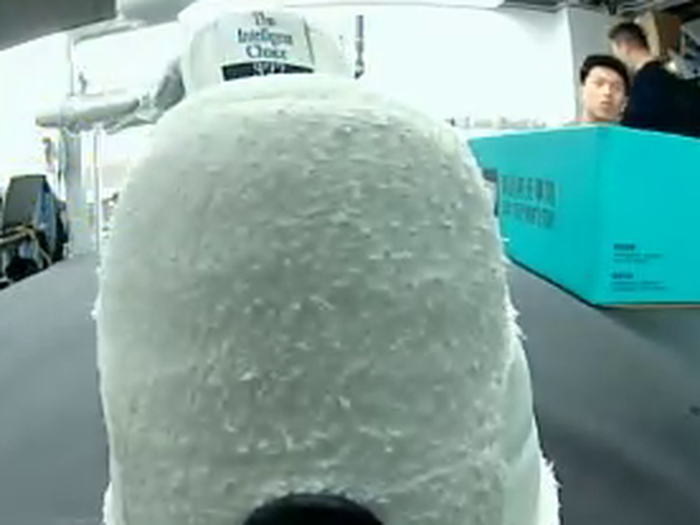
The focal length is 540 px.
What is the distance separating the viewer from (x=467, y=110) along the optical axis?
4356mm

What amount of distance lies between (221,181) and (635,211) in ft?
1.256

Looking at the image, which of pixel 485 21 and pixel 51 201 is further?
pixel 485 21

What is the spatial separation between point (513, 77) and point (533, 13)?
70.6cm

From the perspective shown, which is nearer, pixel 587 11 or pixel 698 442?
pixel 698 442

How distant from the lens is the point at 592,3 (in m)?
4.299

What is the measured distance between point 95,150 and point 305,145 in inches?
86.19

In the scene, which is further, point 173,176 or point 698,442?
point 698,442

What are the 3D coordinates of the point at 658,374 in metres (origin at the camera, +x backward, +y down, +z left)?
(-0.254, 0.053, -0.170)

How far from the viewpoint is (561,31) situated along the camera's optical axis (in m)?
4.321

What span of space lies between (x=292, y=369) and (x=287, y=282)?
0.010 metres

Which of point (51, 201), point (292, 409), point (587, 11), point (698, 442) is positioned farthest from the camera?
point (587, 11)

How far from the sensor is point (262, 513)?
0.058 metres

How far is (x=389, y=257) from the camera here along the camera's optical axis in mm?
65

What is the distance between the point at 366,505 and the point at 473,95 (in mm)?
4666

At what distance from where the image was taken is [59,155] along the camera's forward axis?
1.906 metres

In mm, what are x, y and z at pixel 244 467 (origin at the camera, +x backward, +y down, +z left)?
(-61, 25, 13)

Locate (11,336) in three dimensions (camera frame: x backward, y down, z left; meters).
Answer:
(-0.396, 0.050, 0.295)

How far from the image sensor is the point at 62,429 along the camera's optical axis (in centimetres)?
22.0

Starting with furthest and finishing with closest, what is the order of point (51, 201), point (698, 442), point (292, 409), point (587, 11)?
point (587, 11)
point (51, 201)
point (698, 442)
point (292, 409)

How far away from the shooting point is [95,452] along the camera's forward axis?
200 millimetres

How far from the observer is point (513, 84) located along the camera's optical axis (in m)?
4.359

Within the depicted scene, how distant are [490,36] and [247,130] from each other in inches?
192.45
